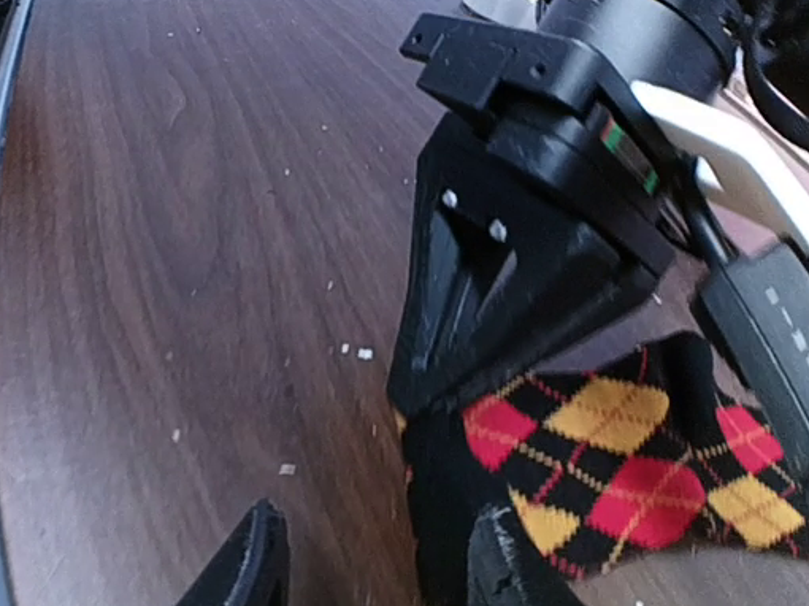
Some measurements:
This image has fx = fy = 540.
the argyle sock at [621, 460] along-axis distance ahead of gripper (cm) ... 5.7
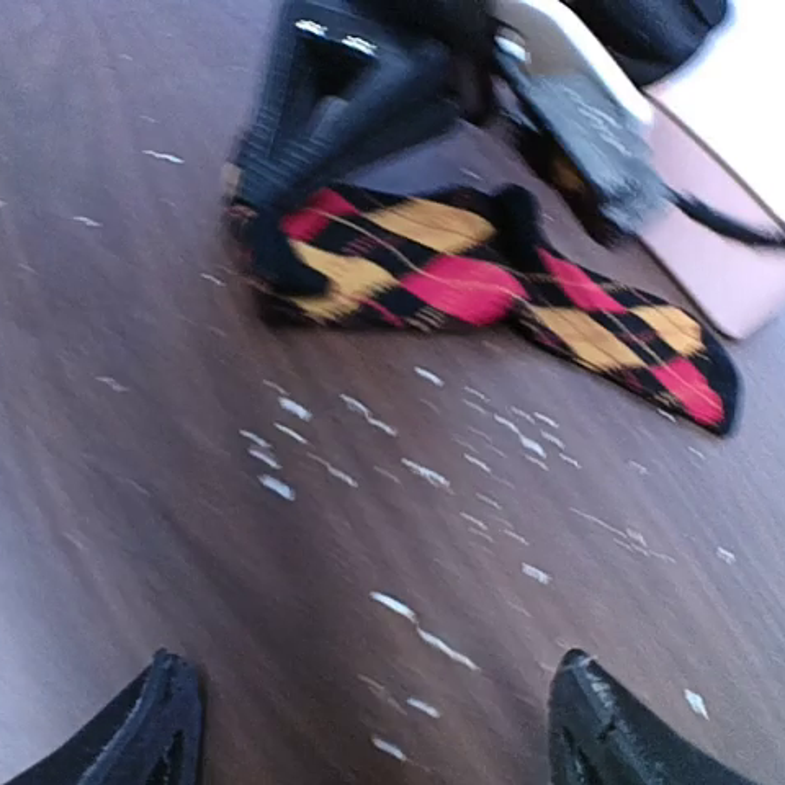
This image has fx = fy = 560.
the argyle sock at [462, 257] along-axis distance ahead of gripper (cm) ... 14.2
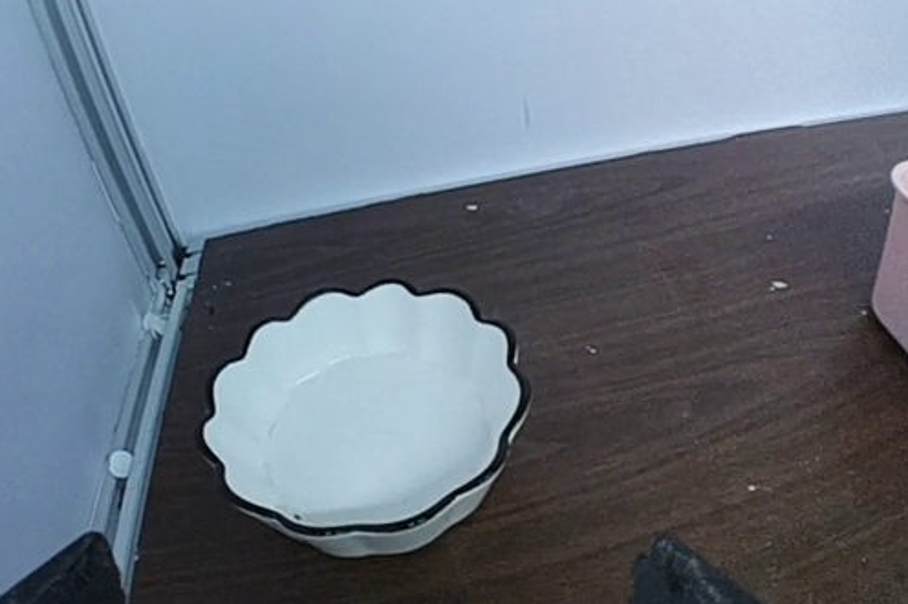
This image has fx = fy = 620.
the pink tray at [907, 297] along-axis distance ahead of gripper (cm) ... 14.3
